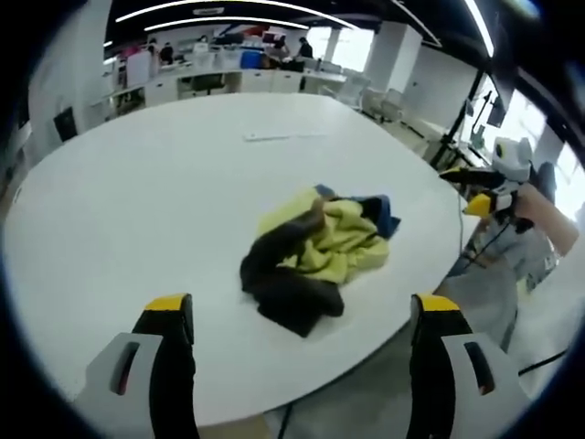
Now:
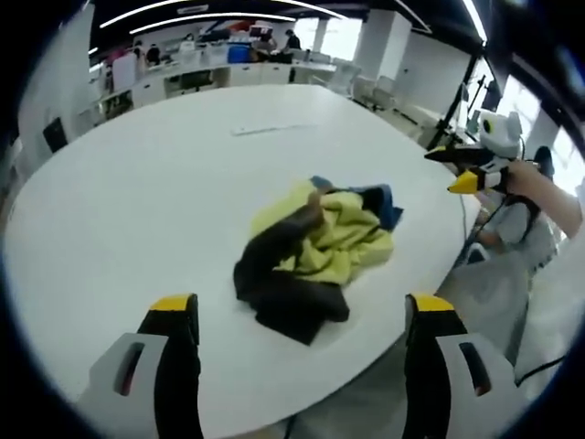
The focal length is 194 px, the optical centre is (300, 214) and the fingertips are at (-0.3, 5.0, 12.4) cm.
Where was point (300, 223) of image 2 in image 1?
[303, 226]
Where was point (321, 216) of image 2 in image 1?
[323, 221]
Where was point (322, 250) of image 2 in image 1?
[322, 251]
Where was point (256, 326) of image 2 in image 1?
[258, 317]
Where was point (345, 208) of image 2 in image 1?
[346, 215]
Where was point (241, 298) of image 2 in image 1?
[246, 290]
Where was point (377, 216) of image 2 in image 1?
[374, 224]
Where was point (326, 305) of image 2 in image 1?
[324, 299]
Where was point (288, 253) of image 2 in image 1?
[291, 252]
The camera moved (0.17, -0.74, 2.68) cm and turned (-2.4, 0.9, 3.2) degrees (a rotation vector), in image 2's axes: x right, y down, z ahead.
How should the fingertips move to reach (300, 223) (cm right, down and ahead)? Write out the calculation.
Match in image 1: (303, 226)
Lens distortion: small
With the camera's turn undone = (303, 226) rotated by (2.4, -0.9, -3.2) degrees = (300, 218)
Parallax in y = 218 - 223 = -5 px, too small to triangulate
Estimated depth ~ 24.4 cm
Right of the camera = (x - centre x) * depth / focal length = (300 - 300) * 24.4 / 194 = 0.0 cm
Down from the camera = (y - centre y) * depth / focal length = (223 - 214) * 24.4 / 194 = 1.1 cm
From the fingertips = (right, down, depth) - fingertips = (0.0, 1.1, 24.4) - (-0.3, 5.0, 12.4) = (0.3, -3.9, 12.0) cm
Between the fingers? no
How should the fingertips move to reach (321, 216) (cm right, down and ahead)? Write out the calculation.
Match in image 1: (323, 221)
Lens distortion: small
With the camera's turn undone = (323, 221) rotated by (2.4, -0.9, -3.2) degrees = (320, 212)
Parallax in y = 212 - 216 = -4 px, too small to triangulate
Estimated depth ~ 25.7 cm
Right of the camera = (x - centre x) * depth / focal length = (321 - 300) * 25.7 / 194 = 2.8 cm
Down from the camera = (y - centre y) * depth / focal length = (216 - 214) * 25.7 / 194 = 0.3 cm
From the fingertips = (right, down, depth) - fingertips = (2.8, 0.3, 25.7) - (-0.3, 5.0, 12.4) = (3.1, -4.7, 13.3) cm
Between the fingers? no
